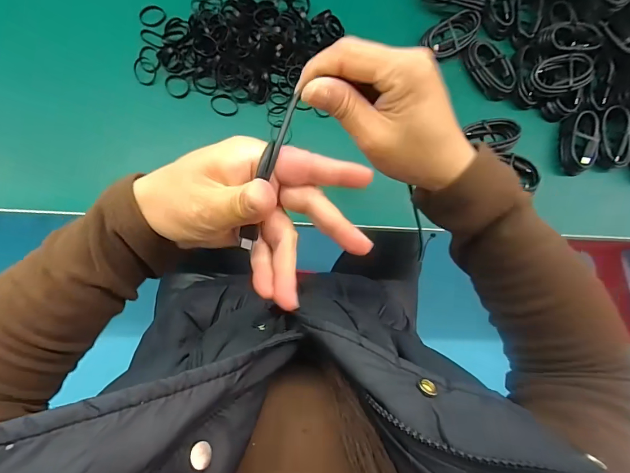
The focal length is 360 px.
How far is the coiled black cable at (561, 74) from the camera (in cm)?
41.3
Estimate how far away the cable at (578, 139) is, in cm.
42.3
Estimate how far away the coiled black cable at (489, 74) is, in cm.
42.6
